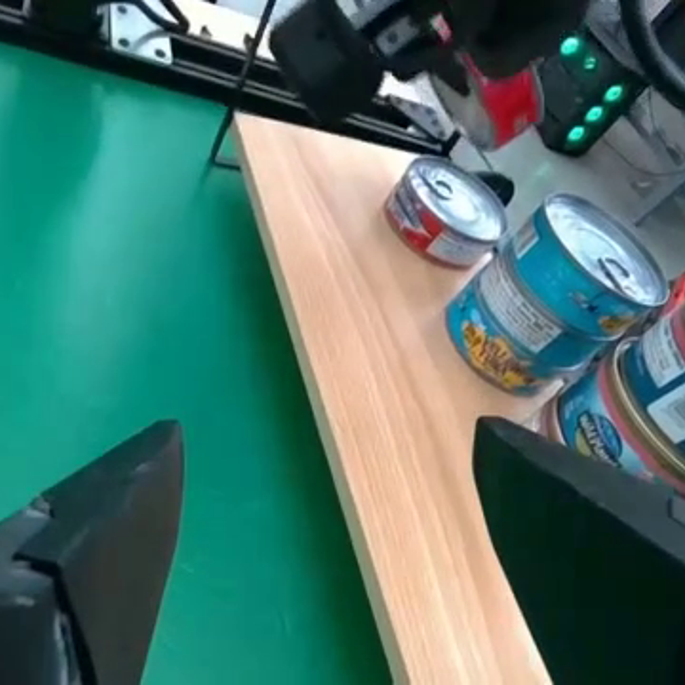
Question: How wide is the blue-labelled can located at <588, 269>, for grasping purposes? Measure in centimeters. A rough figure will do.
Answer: 8 cm.

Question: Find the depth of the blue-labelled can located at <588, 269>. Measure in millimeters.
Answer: 320 mm.

